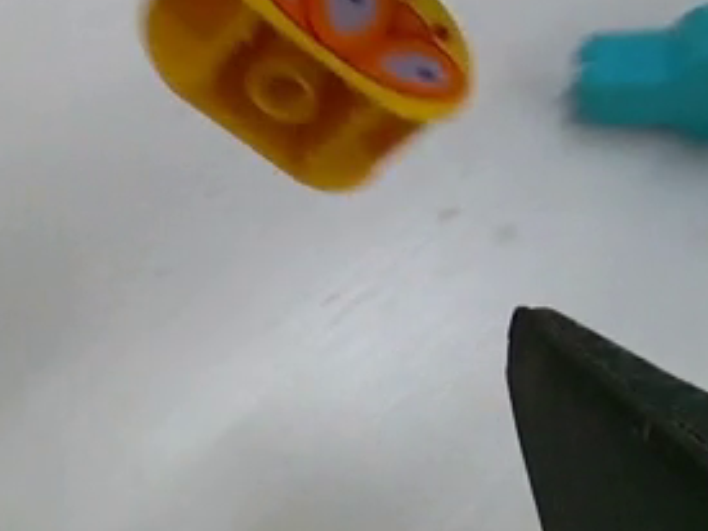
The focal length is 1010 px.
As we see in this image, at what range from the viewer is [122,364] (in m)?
0.413

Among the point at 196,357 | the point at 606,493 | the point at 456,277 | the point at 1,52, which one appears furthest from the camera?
the point at 1,52

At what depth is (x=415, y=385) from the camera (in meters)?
0.425

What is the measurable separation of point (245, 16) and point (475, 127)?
31.7 centimetres

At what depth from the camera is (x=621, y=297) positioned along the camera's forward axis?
0.455 m

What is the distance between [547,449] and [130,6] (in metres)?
0.422

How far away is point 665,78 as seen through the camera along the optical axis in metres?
0.463

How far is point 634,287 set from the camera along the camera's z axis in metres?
0.458

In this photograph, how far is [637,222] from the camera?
0.474 metres

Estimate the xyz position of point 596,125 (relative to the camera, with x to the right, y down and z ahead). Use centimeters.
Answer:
(11.5, -6.8, 49.6)

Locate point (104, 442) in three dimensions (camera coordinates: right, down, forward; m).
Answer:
(-0.100, 0.070, 0.397)

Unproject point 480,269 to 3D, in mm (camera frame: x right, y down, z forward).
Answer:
(54, 1, 453)

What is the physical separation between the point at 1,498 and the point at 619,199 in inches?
11.84

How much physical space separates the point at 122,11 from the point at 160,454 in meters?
0.232

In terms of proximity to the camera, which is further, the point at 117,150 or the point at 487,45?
the point at 487,45

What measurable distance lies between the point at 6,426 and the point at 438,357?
18.0 centimetres

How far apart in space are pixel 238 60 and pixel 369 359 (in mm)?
253

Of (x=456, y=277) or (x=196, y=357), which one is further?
(x=456, y=277)

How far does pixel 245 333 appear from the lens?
42.6 centimetres

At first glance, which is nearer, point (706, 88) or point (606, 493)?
point (606, 493)

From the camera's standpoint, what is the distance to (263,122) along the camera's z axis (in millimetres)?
196

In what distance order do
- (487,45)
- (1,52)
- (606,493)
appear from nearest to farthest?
(606,493) < (1,52) < (487,45)

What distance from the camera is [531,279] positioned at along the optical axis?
0.454m
